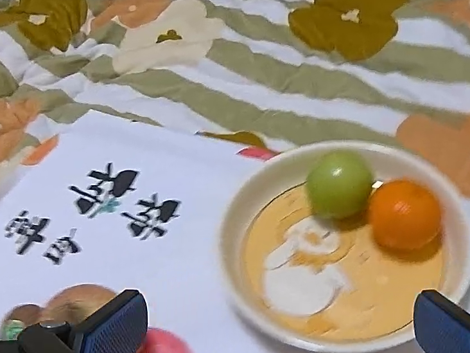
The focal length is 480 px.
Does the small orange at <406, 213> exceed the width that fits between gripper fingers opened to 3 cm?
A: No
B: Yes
B
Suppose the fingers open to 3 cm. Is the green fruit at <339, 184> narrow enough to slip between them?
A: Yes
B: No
B
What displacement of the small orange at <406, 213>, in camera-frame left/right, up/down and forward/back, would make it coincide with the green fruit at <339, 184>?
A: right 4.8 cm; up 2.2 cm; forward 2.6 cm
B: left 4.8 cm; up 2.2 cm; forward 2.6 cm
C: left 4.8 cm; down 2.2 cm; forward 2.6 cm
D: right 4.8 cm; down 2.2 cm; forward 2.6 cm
B
